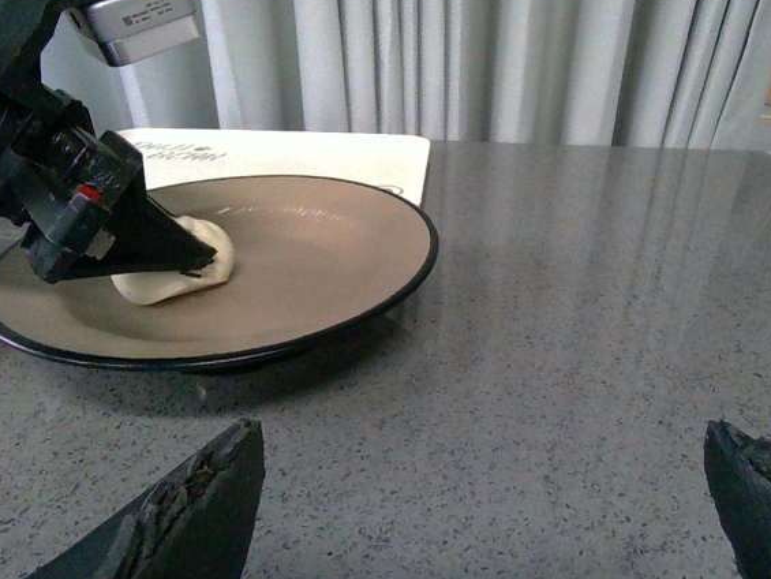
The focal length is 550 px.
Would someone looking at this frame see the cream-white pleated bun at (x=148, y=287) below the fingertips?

no

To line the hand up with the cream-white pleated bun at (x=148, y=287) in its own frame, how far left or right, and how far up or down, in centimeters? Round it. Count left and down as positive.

[15, 6]

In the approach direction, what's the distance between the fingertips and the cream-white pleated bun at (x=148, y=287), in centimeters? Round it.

17

